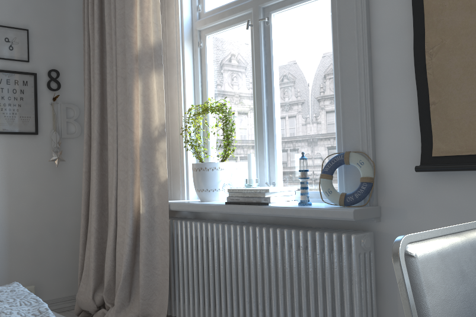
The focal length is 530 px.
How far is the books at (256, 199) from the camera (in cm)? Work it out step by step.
Opposite edges: (226, 200), (295, 199)
True span ≈ 33.0 cm
Span in the image = sqrt((295 - 226)^2 + (200 - 199)^2) = 69 px
Distance = focal length * true span / span in the image = 530 * 33.0 / 69 = 253.5 cm
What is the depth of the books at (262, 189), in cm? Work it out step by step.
Opposite edges: (227, 189), (297, 189)
True span ≈ 33.4 cm
Span in the image = 297 - 227 = 70 px
Distance = focal length * true span / span in the image = 530 * 33.4 / 70 = 252.9 cm
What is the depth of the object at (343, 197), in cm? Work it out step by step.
Opposite edges: (319, 179), (374, 179)
True span ≈ 22.3 cm
Span in the image = 374 - 319 = 55 px
Distance = focal length * true span / span in the image = 530 * 22.3 / 55 = 214.9 cm
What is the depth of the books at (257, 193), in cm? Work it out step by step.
Opposite edges: (228, 194), (295, 192)
True span ≈ 32.2 cm
Span in the image = sqrt((295 - 228)^2 + (194 - 192)^2) = 67 px
Distance = focal length * true span / span in the image = 530 * 32.2 / 67 = 254.7 cm
